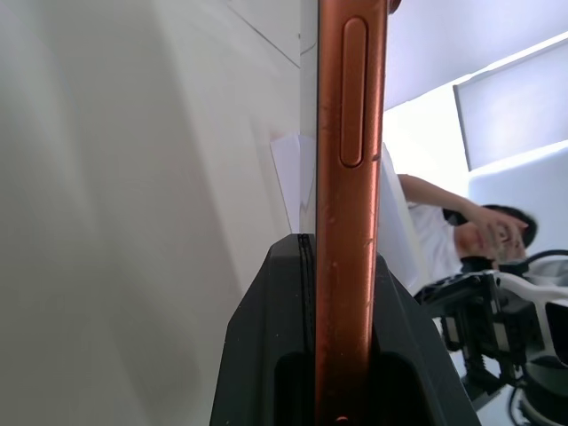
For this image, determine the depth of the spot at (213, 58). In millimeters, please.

about 208 millimeters

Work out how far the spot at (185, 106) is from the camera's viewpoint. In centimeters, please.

about 17.1 centimeters

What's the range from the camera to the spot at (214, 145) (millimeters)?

about 182 millimeters

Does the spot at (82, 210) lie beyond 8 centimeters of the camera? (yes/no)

yes

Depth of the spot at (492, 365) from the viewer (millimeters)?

about 242 millimeters

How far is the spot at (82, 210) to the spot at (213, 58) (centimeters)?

about 13.9 centimeters

